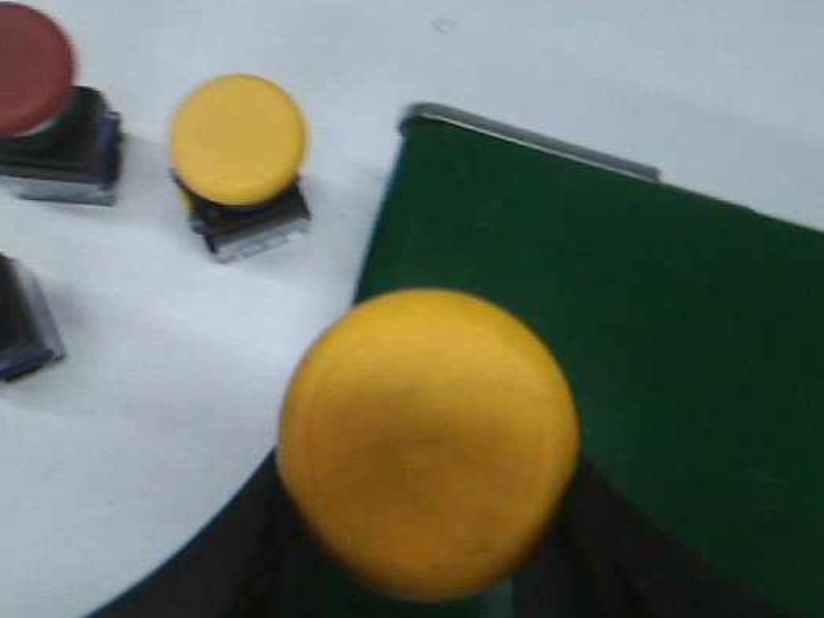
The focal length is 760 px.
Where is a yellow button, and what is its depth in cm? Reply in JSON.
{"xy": [238, 132], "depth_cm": 21.3}
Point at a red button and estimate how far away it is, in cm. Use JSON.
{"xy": [2, 57], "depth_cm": 20.7}
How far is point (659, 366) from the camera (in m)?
0.225
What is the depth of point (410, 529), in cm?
9.5
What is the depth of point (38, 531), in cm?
25.5
